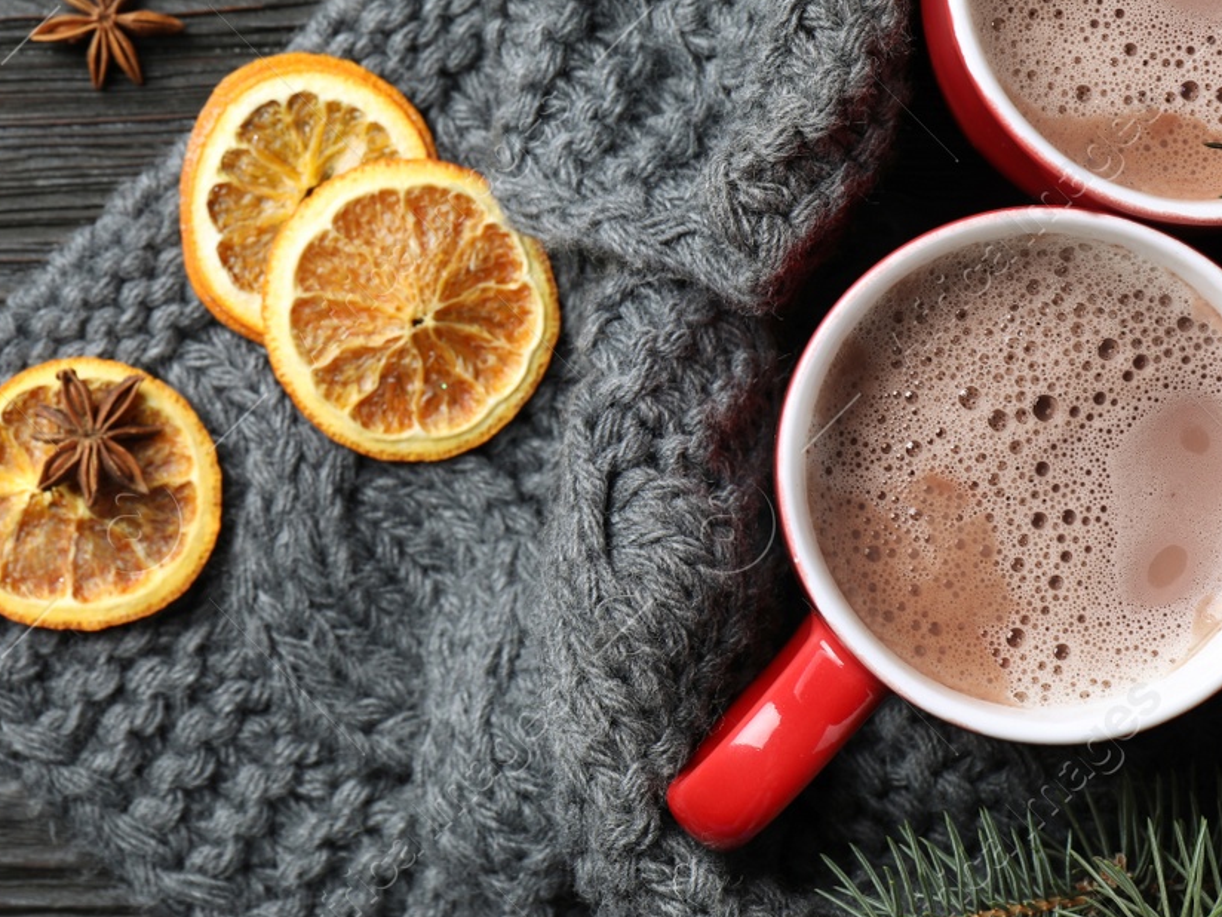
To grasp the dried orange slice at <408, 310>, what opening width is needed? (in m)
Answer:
0.052 m
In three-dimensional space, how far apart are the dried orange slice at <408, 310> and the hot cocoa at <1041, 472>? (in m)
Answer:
0.112 m
